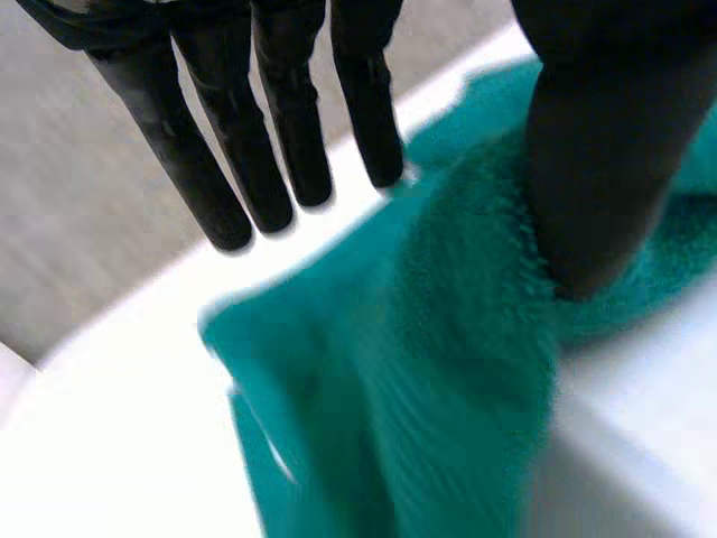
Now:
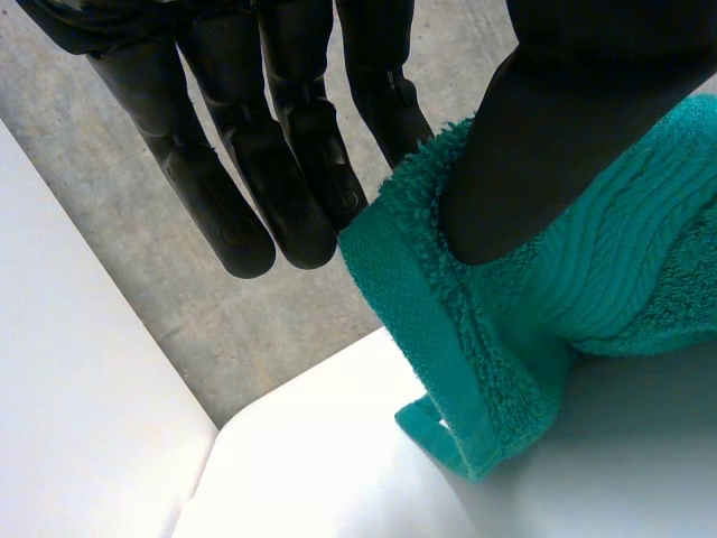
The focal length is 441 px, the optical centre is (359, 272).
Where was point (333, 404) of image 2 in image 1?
[131, 326]
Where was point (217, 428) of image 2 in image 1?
[32, 365]
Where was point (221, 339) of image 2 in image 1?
[15, 274]
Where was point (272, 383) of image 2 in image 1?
[87, 312]
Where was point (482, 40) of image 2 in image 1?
out of view
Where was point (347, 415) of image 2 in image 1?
[138, 335]
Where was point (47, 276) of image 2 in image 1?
out of view
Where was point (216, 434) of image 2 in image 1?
[31, 370]
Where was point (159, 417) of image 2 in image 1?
out of view
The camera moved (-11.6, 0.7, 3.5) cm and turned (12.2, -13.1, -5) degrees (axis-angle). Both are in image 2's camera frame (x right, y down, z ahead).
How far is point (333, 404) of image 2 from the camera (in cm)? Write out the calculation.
Same point in image 1: (131, 326)
Lens distortion: small
With the camera's turn undone = (131, 326) rotated by (-12.2, 13.1, 5) degrees = (233, 401)
Parallax in x = 233 - 333 = -100 px
Pixels from centre = 233 - 359 = -126 px
Depth = (focal length × move right - pixels from centre × move ahead) / parallax = (441 × (-11.6) - (-126) × 3.5) / (-100) = (-5115.6 - (-441)) / (-100) = -4674.6 / (-100) = 46.7 cm
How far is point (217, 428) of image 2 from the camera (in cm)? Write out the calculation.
Same point in image 1: (32, 365)
Lens distortion: small
With the camera's turn undone = (32, 365) rotated by (-12.2, 13.1, 5) degrees = (144, 426)
Parallax in x = 144 - 217 = -73 px
Pixels from centre = 144 - 359 = -215 px
Depth = (focal length × move right - pixels from centre × move ahead) / parallax = (441 × (-11.6) - (-215) × 3.5) / (-73) = (-5115.6 - (-752.5)) / (-73) = -4363.1 / (-73) = 59.8 cm
